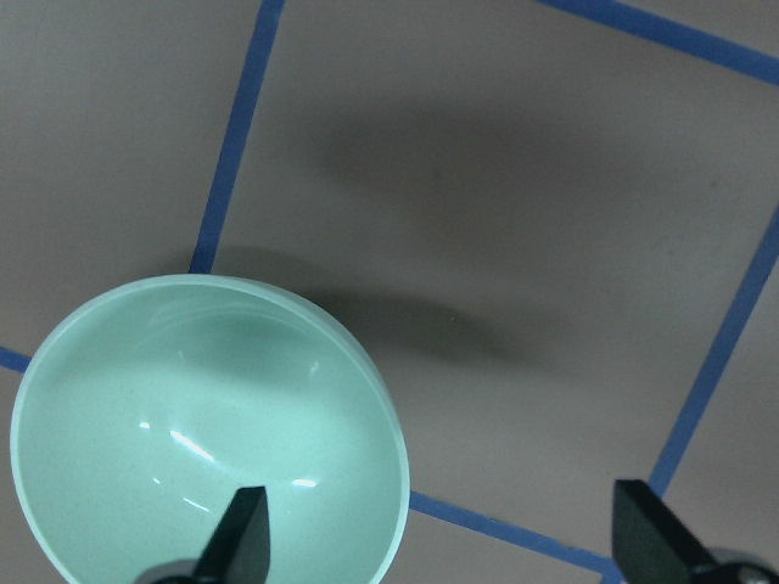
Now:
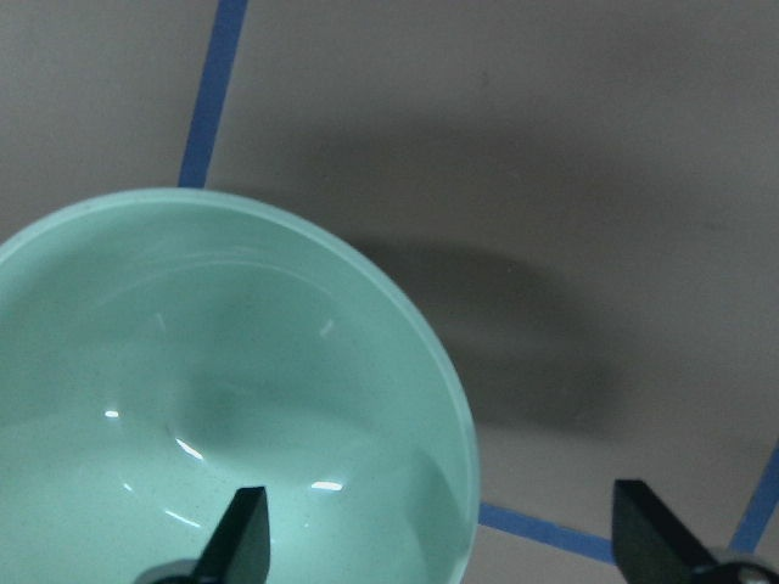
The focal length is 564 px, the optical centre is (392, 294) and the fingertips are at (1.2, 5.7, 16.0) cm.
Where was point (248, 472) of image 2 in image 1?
[246, 469]
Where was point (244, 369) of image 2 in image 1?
[244, 389]
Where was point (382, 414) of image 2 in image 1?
[347, 431]
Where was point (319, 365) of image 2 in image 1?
[302, 389]
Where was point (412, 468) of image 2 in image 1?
[365, 474]
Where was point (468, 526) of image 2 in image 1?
[401, 517]
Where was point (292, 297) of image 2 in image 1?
[282, 337]
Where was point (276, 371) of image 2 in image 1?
[269, 392]
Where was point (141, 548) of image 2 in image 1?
[163, 525]
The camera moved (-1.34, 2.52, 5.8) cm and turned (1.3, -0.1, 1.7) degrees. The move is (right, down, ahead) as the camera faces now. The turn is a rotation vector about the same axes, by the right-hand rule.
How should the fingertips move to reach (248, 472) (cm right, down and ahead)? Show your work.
Match in image 1: (246, 469)
Lens distortion: small, but the point shifts too little to triangulate reliably
Depth by eye ~ 20.3 cm
Right of the camera = (x - centre x) * depth / focal length = (248 - 392) * 20.3 / 564 = -5.2 cm
Down from the camera = (y - centre y) * depth / focal length = (472 - 294) * 20.3 / 564 = 6.4 cm
Offset = (right, down, depth) - fingertips = (-5.2, 6.4, 20.3) - (1.2, 5.7, 16.0) = (-6.4, 0.7, 4.3) cm
Between the fingers? no
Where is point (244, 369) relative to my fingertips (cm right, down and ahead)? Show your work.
Match in image 1: (244, 389)
Lens distortion: small
Corrected for the turn = (244, 389) rotated by (-1.3, 0.1, -1.7) degrees = (248, 407)
Disparity in y = 407 - 369 = 38 px
Pixels from centre = 407 - 294 = 113 px
Depth = (focal length * move down - pixels from centre * move ahead) / disparity = (564 * 2.52 - 113 * 5.8) / 38 = (1421.28 - 655.4) / 38 = 765.88 / 38 = 20.2 cm
Right of the camera = (x - centre x) * depth / focal length = (244 - 392) * 20.2 / 564 = -5.3 cm
Down from the camera = (y - centre y) * depth / focal length = (369 - 294) * 20.2 / 564 = 2.7 cm
Offset = (right, down, depth) - fingertips = (-5.3, 2.7, 20.2) - (1.2, 5.7, 16.0) = (-6.5, -3.0, 4.2) cm
Between the fingers? no
